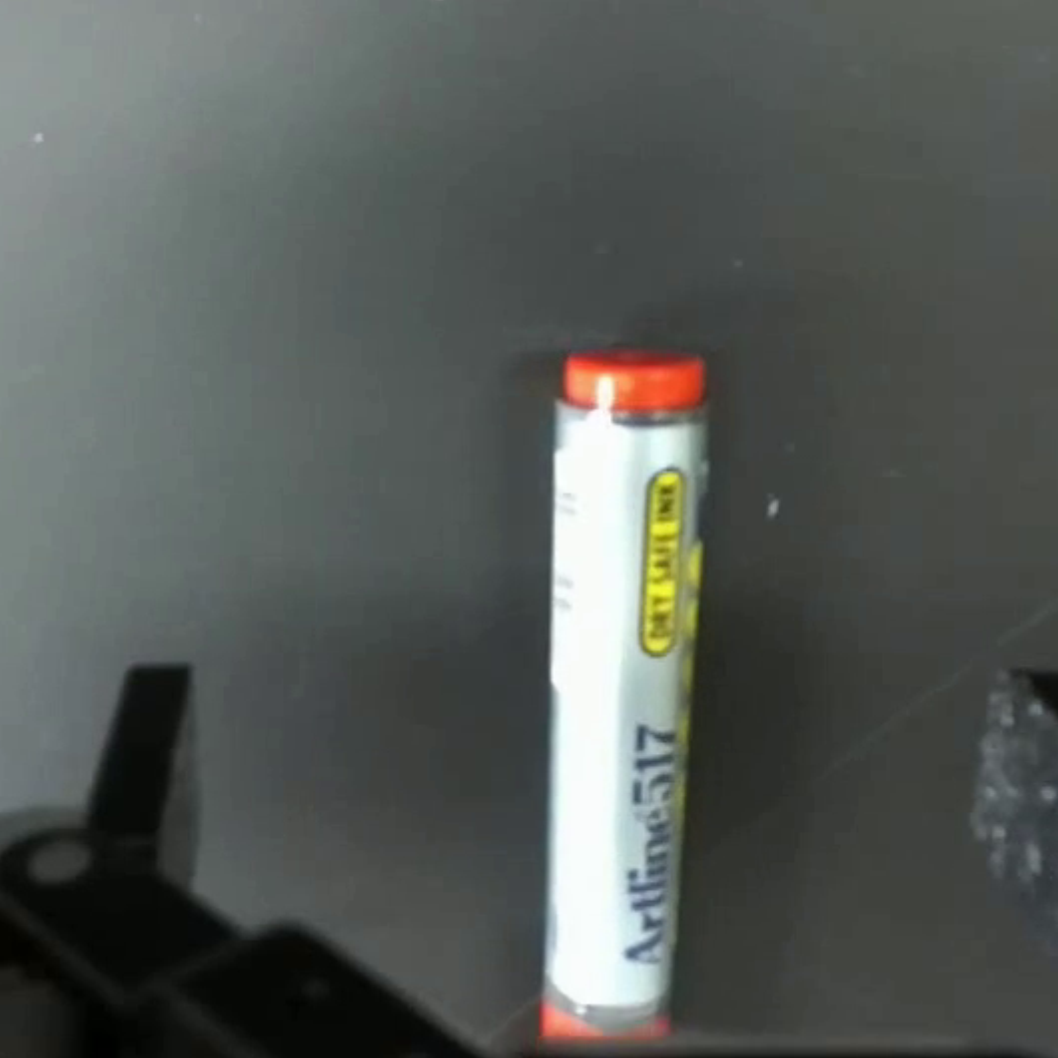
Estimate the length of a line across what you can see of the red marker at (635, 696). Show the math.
Real span: about 1.8 cm
Edges: (549, 692), (690, 699)
Apparent span = sqrt((690 - 549)^2 + (699 - 692)^2) = 141 px
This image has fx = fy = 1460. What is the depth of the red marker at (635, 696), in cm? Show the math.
Depth = focal length * real span / apparent span = 1460 * 1.8 / 141 = 18.6 cm
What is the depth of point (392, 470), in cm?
20.2
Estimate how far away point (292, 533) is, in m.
0.205
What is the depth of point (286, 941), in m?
0.098
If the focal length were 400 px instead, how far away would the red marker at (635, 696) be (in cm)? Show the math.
Depth = focal length * real span / apparent span = 400 * 1.8 / 141 = 5.1 cm
